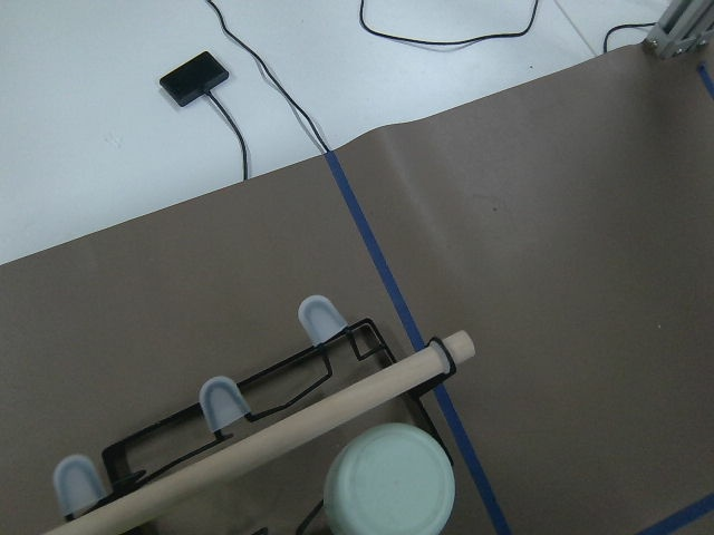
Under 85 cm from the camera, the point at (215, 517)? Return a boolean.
true
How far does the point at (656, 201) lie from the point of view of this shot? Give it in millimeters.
488 mm or so.
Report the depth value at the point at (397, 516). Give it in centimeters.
Roughly 24.9 cm from the viewpoint.
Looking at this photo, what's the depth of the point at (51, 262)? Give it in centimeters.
Estimated at 45.3 cm.
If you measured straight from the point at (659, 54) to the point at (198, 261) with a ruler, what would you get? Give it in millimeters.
The distance is about 511 mm.
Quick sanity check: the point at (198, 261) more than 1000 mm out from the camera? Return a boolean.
false
